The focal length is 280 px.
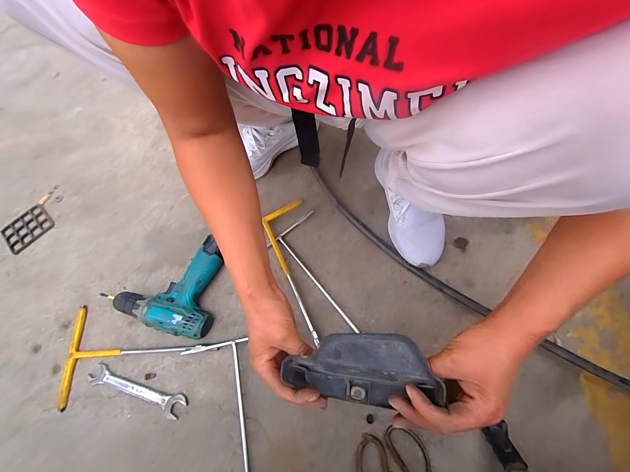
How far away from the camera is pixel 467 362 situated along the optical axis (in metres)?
0.263

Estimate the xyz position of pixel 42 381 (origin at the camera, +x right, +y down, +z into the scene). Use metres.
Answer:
(-0.491, 0.262, 0.502)

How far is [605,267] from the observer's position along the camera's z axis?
0.783 feet

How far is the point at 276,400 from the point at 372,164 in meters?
0.505

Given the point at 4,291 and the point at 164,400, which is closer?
the point at 164,400

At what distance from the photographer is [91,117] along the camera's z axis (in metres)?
0.750

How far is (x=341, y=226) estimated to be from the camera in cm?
58.2

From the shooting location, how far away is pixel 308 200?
611 millimetres

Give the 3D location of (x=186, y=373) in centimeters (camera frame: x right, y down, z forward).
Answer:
(-22.9, 24.6, 49.7)

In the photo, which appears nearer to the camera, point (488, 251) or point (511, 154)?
point (511, 154)

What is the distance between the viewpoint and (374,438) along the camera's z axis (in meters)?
0.445

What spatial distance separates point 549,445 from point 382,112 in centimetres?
56.8

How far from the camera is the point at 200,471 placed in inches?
17.54

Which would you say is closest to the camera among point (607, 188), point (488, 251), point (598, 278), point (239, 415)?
point (607, 188)

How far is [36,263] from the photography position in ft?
1.916

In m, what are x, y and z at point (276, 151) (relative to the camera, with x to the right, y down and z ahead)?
(-0.084, -0.185, 0.608)

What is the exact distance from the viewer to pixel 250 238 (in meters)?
0.348

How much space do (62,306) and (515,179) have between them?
0.751m

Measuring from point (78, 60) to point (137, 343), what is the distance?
0.861 metres

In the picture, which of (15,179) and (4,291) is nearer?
(4,291)

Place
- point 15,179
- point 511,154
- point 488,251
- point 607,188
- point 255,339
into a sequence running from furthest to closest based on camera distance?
point 15,179 > point 488,251 > point 255,339 > point 511,154 > point 607,188

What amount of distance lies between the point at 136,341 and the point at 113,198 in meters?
0.338

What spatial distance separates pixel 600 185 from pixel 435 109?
0.393 feet
